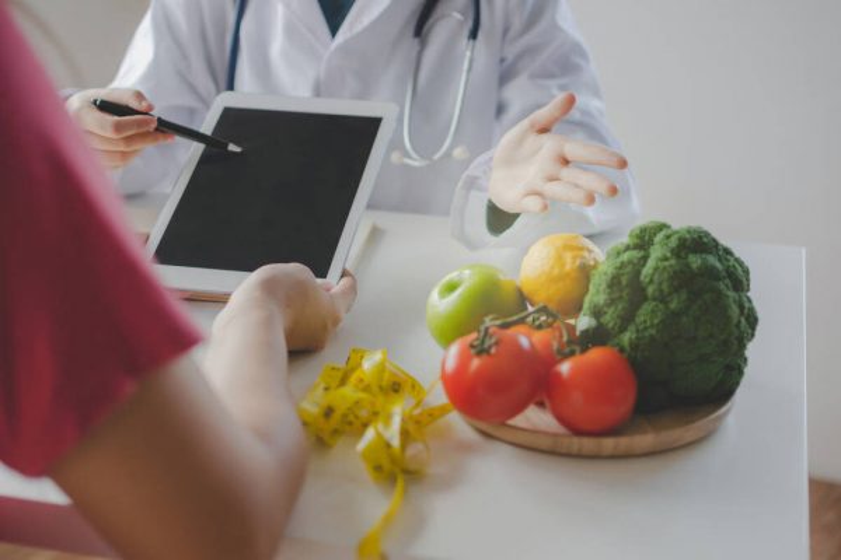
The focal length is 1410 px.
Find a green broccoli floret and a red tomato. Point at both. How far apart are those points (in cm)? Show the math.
Green broccoli floret: at (673, 314), depth ≈ 99.5 cm
Red tomato: at (492, 377), depth ≈ 97.3 cm
Gap across the image ≈ 13.6 cm
Depth gap = 99.5 - 97.3 = 2.2 cm
Straight-line distance = √(gap across the image² + depth gap²) = √(13.6² + 2.2²) = 13.8 cm
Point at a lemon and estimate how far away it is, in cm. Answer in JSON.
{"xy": [559, 272], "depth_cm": 111.6}
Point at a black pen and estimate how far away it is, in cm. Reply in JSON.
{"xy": [166, 126], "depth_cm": 128.5}
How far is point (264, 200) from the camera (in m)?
1.259
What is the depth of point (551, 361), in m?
1.009
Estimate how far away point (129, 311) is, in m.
0.756
